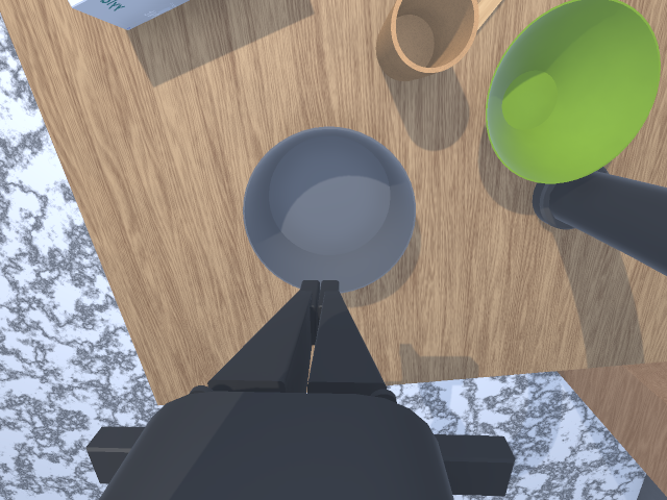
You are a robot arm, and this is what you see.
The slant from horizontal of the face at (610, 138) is 60 degrees.
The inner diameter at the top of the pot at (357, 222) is 18.1 cm.
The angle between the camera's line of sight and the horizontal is 68 degrees.
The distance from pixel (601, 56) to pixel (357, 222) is 31.2 cm.
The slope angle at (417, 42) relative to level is 0 degrees.
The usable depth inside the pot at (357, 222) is 8.4 cm.
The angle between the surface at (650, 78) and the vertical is 24 degrees.
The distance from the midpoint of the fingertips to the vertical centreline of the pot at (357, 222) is 3.7 cm.
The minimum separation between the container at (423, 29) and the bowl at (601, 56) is 4.1 cm.
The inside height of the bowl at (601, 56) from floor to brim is 7.5 cm.
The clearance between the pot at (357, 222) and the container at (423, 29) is 6.6 cm.
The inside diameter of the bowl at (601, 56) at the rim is 16.3 cm.
